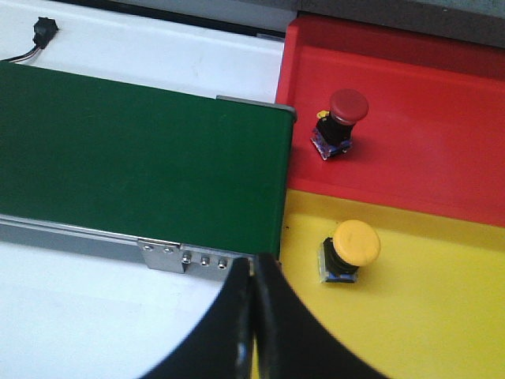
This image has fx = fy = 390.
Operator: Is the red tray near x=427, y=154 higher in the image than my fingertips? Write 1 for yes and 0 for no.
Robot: 1.
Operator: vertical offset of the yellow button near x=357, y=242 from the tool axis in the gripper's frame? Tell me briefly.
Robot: Move the gripper 84 mm down.
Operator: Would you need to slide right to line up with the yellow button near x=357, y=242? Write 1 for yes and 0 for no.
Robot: 1
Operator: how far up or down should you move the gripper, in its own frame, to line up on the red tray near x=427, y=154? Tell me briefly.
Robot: Move the gripper 57 mm down.
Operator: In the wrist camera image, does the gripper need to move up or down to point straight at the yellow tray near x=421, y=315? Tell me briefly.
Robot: Down, as the camera sees it.
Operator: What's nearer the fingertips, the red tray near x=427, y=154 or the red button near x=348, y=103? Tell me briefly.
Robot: My pick is the red button.
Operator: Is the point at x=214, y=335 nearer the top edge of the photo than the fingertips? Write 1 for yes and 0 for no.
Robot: 0.
